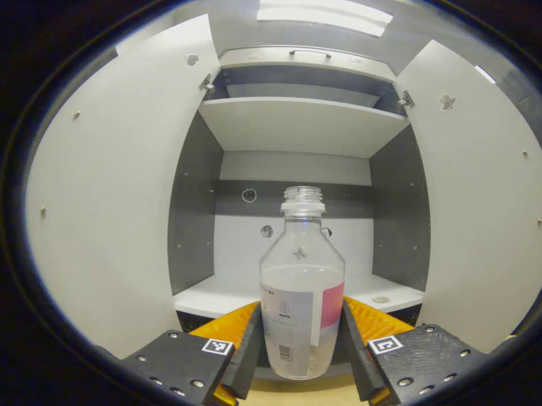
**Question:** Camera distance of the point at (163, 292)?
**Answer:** ~226 mm

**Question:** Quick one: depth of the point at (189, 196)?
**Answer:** ~359 mm

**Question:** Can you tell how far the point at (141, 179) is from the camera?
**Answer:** ~203 mm

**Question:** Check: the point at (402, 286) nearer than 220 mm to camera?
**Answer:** Nope

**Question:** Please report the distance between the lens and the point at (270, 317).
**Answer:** ~97 mm

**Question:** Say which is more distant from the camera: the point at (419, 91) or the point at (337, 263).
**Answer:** The point at (419, 91)

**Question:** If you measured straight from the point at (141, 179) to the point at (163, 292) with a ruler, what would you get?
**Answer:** ~194 mm

